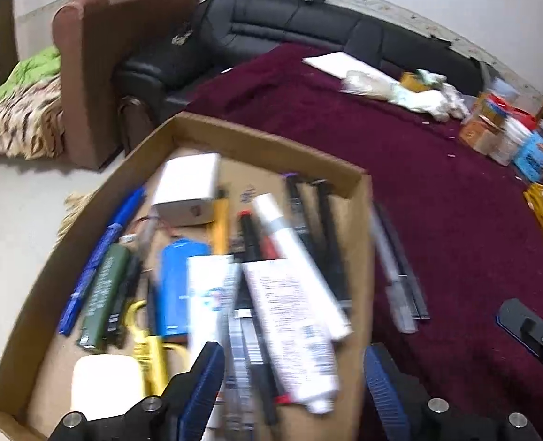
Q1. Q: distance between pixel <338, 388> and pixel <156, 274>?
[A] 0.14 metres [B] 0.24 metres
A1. A

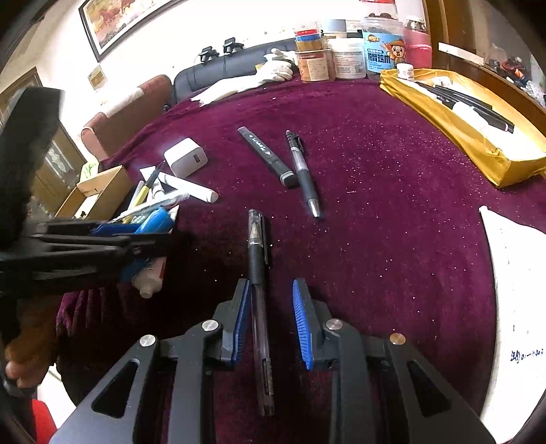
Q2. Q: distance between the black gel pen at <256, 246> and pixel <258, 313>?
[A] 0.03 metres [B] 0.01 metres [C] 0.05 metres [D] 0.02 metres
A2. C

